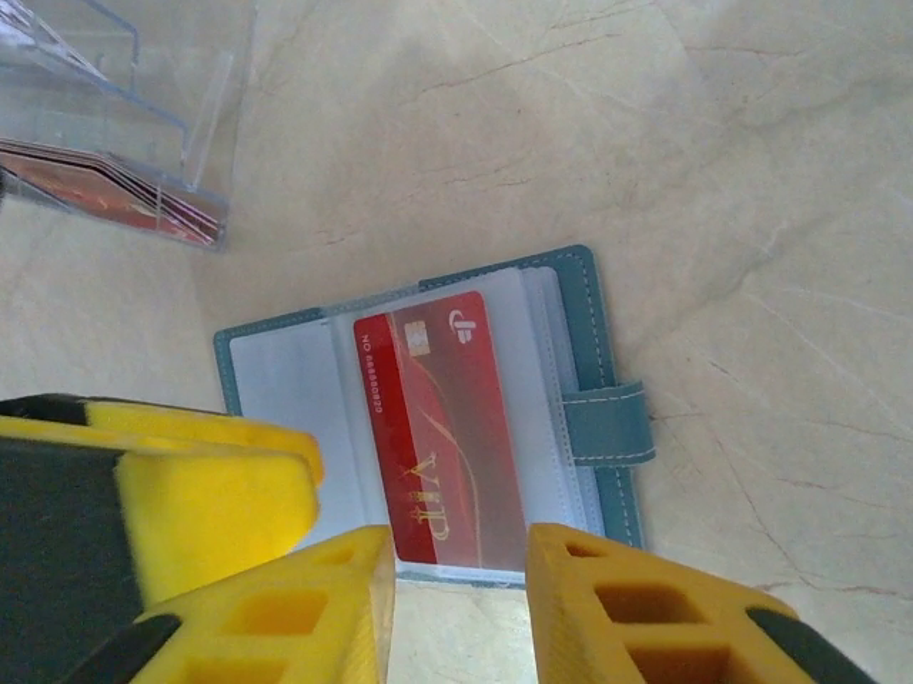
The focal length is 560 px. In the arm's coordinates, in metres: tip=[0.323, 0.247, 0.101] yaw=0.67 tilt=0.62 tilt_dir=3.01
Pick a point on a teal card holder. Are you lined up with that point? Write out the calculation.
Teal card holder: pixel (599, 358)
Going straight down, the gripper lands at: (577, 456)
Offset right in the picture ≈ 0.006 m
Offset up in the picture ≈ 0.028 m
Picture right, in the arm's axes = (cos(yaw), sin(yaw)) = (cos(0.67), sin(0.67)) = (0.784, 0.621)
Picture up, in the arm's axes = (-sin(yaw), cos(yaw)) = (-0.621, 0.784)
Move = offset right · picture right + offset up · picture up = 0.006 · (0.784, 0.621) + 0.028 · (-0.621, 0.784) = (-0.013, 0.026) m
Target = tip + move = (0.323, 0.247) + (-0.013, 0.026) = (0.310, 0.273) m
Distance to move = √((-0.013)² + 0.026²) = 0.029 m
Lined up (within 0.02 m)? 0.029 ≥ 0.02, so no
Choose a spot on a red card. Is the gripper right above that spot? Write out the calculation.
Red card: pixel (435, 429)
Going straight down, the gripper lands at: (577, 456)
Offset right in the picture ≈ -0.045 m
Offset up in the picture ≈ 0.005 m
Picture right, in the arm's axes = (cos(yaw), sin(yaw)) = (cos(0.67), sin(0.67)) = (0.784, 0.621)
Picture up, in the arm's axes = (-sin(yaw), cos(yaw)) = (-0.621, 0.784)
Move = offset right · picture right + offset up · picture up = -0.045 · (0.784, 0.621) + 0.005 · (-0.621, 0.784) = (-0.038, -0.024) m
Target = tip + move = (0.323, 0.247) + (-0.038, -0.024) = (0.285, 0.223) m
Distance to move = √((-0.038)² + (-0.024)²) = 0.045 m
Lined up (within 0.02 m)? 0.045 ≥ 0.02, so no
